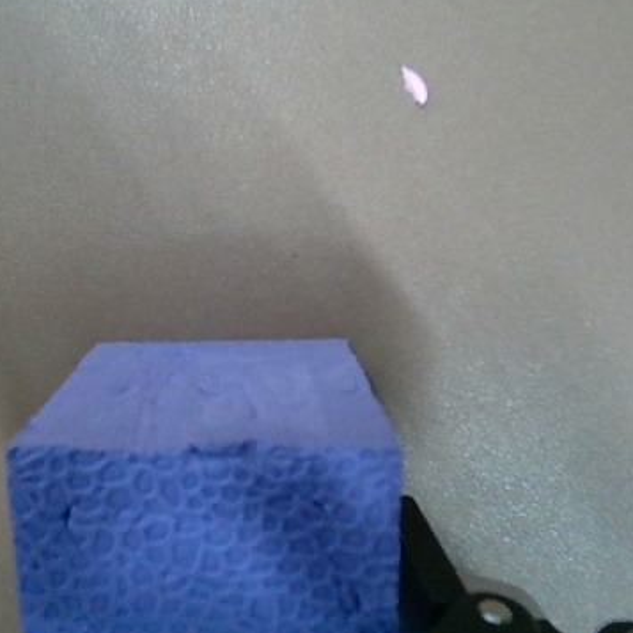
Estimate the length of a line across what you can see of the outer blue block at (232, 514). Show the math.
True size ≈ 5.7 cm
Opposite edges: (13, 514), (398, 514)
Size in pixels = 398 − 13 = 385 px
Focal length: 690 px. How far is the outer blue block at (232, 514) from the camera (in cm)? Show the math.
Depth = focal length × true size ÷ size in pixels = 690 × 5.7 ÷ 385 = 10.2 cm
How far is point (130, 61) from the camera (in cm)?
15.2
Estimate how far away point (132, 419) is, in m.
0.113
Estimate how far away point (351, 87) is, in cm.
15.0
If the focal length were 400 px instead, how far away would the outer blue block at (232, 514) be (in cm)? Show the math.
Depth = focal length × true size ÷ size in pixels = 400 × 5.7 ÷ 385 = 5.9 cm
